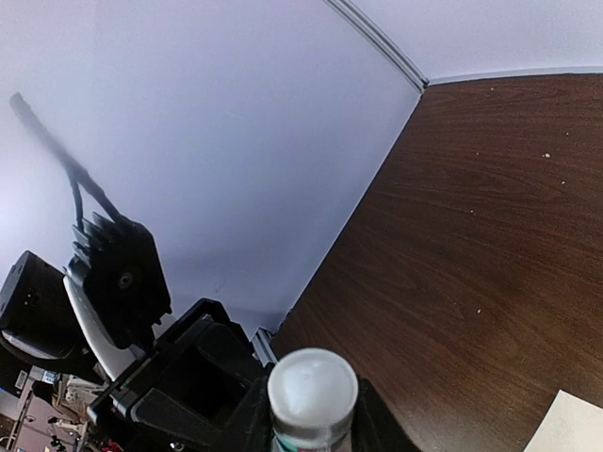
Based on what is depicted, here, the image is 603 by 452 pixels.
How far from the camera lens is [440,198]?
1.608ft

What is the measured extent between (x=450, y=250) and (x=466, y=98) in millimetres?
329

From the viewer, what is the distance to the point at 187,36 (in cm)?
51.3

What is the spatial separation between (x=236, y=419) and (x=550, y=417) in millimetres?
328

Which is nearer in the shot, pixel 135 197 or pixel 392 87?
pixel 135 197

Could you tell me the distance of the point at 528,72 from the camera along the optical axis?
1.428 feet

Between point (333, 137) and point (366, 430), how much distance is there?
662mm

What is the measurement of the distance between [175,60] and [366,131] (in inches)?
17.40

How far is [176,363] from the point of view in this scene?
13.8cm

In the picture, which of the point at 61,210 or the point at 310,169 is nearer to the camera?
the point at 61,210

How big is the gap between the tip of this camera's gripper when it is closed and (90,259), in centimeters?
8.7

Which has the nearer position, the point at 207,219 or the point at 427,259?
the point at 427,259

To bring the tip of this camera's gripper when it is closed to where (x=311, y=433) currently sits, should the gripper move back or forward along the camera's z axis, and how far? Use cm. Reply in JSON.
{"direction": "back", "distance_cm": 2.3}

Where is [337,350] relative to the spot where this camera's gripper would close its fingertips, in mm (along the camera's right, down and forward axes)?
(51, 157, 411)

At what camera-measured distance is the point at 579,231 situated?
27.6 cm

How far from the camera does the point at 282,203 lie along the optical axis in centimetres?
67.0

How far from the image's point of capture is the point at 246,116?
1.967 ft

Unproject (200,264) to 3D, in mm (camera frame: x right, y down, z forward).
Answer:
(-216, 82, 628)

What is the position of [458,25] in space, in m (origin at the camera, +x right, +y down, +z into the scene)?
(0.290, -0.376, 0.479)

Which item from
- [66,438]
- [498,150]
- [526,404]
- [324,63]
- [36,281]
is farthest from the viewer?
[66,438]

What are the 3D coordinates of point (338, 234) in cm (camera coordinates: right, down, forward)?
(6.9, 2.3, 67.0)

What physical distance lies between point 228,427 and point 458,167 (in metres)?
0.524

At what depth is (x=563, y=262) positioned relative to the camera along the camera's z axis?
280mm

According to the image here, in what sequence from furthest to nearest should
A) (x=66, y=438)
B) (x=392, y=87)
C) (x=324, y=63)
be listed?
(x=66, y=438) > (x=392, y=87) > (x=324, y=63)

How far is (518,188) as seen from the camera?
0.373 meters

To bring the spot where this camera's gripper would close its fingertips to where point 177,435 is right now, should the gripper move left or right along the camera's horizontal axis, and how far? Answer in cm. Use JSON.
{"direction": "left", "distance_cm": 5.6}

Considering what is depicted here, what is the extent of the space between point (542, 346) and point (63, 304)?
422 mm
